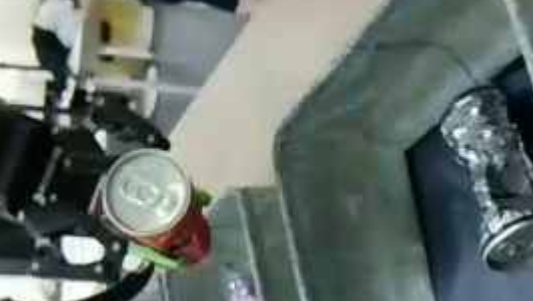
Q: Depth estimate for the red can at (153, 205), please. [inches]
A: Depth: 17 inches.
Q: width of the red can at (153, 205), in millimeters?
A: About 69 millimeters.
